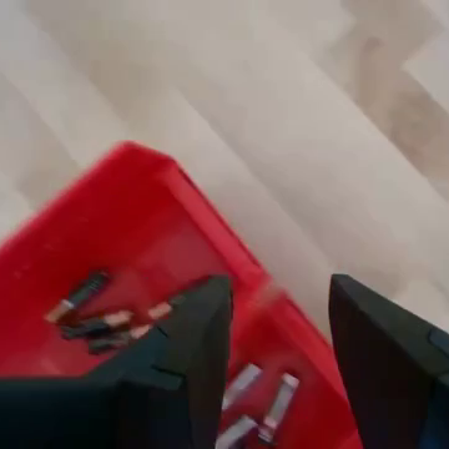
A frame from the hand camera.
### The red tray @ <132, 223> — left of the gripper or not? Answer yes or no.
Yes.

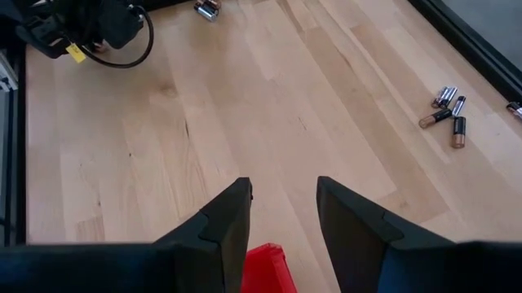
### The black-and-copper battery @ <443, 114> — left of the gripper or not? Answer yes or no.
No.

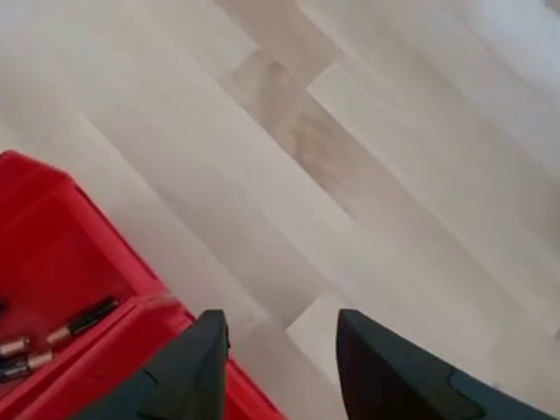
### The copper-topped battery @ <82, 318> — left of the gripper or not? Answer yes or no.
Yes.

